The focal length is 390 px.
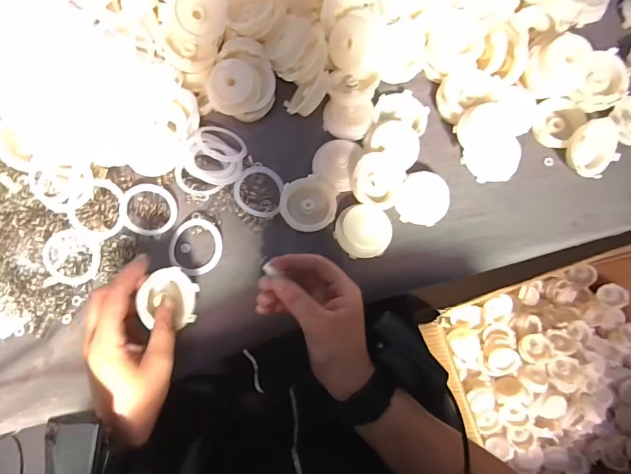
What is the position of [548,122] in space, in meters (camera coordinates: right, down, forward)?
(0.243, -0.118, 0.442)

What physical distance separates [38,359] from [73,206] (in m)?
0.148

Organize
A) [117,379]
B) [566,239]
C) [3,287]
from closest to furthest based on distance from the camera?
[117,379] < [3,287] < [566,239]

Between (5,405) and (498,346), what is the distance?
787 millimetres

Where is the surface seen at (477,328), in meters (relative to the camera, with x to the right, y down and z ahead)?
(0.323, 0.186, 0.800)

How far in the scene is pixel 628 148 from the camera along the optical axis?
44.0 cm

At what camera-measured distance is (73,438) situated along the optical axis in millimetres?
227

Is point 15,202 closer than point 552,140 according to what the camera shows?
Yes

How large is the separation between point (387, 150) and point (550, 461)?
740mm

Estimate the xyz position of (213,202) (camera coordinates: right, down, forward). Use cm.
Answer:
(-10.5, -3.4, 38.5)

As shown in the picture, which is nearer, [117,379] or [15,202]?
[117,379]

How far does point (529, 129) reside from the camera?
437 mm

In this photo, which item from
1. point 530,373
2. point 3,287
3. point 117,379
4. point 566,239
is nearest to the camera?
point 117,379

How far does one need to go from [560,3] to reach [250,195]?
1.216 ft

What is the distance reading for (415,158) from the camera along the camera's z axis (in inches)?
15.99

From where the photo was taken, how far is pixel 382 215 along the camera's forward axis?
383 millimetres

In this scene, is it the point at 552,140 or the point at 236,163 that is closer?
the point at 236,163

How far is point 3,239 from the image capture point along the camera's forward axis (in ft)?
1.134

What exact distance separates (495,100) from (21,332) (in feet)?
1.704

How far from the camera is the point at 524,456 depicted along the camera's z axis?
75.4 centimetres

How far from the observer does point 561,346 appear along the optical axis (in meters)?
0.794

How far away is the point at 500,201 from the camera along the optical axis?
415 millimetres

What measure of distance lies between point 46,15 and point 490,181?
18.58 inches
